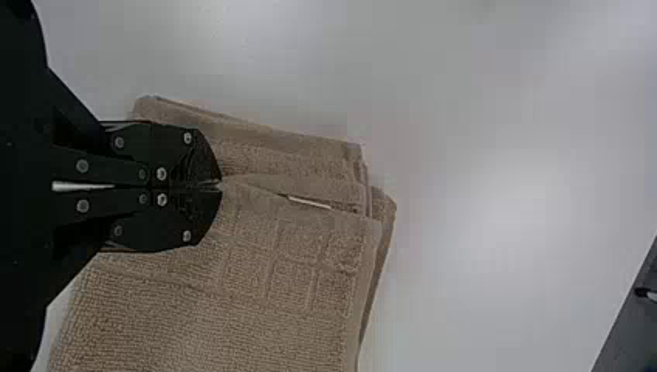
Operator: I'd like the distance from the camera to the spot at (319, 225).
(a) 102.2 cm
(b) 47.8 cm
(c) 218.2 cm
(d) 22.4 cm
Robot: d
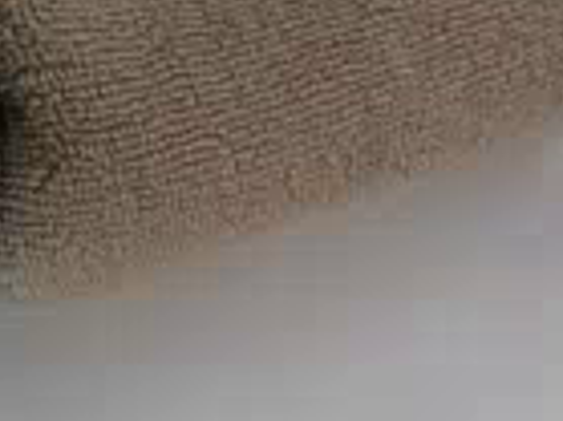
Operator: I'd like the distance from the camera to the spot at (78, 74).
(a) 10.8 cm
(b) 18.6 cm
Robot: b
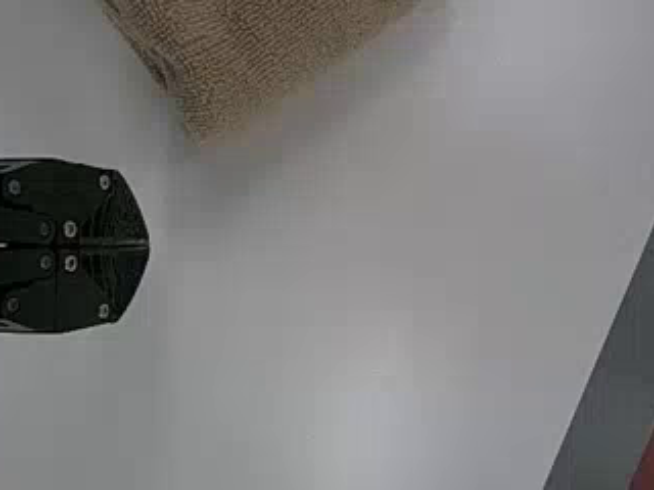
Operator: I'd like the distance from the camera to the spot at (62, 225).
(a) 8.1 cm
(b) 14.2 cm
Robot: b
